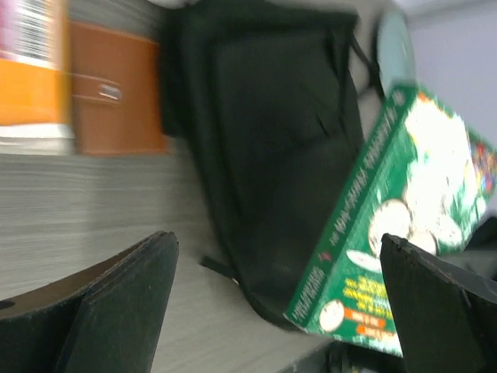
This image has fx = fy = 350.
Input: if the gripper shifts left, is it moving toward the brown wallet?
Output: yes
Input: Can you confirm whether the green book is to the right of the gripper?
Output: yes
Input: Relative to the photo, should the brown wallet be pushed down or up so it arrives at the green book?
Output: down
